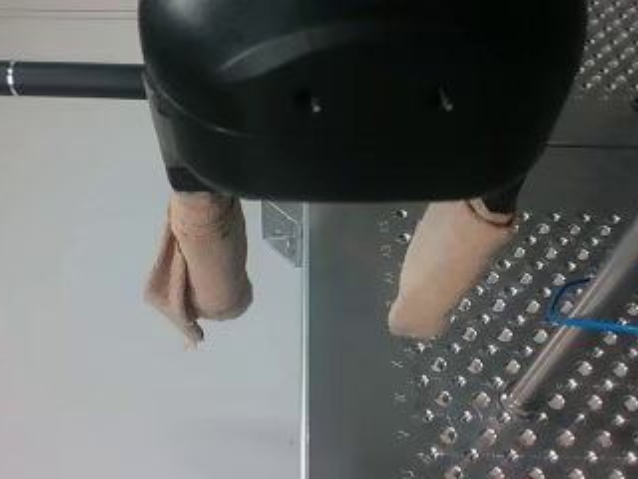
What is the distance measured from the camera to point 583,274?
38.3 centimetres

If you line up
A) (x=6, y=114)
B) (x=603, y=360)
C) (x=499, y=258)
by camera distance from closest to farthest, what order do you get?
(x=603, y=360), (x=499, y=258), (x=6, y=114)

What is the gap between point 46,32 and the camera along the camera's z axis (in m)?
1.58

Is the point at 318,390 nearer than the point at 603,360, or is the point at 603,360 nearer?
the point at 318,390

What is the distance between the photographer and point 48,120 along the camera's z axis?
1.47 metres

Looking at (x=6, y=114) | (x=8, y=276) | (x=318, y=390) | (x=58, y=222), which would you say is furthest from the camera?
(x=6, y=114)

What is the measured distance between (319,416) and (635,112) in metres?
0.35

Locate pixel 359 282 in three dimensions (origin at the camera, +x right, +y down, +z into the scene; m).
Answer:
(0.025, 0.026, 0.371)

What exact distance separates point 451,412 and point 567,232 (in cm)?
15.5

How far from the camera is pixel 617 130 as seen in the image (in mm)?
468

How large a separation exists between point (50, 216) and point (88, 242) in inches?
4.63

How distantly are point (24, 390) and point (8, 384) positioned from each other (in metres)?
0.03

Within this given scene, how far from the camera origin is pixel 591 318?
0.819 ft

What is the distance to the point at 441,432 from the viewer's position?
1.031ft

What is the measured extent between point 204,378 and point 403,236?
31.02 inches

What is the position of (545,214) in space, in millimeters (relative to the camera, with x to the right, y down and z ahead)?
(150, -16, 412)

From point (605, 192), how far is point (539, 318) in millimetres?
122

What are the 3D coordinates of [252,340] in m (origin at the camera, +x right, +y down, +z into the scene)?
(-0.127, 0.192, 1.143)

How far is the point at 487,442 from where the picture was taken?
31.3 centimetres

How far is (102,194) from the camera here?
52.33 inches

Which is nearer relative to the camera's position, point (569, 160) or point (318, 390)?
point (318, 390)

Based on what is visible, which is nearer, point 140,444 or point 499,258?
point 499,258

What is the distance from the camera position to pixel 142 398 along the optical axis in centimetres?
106.2
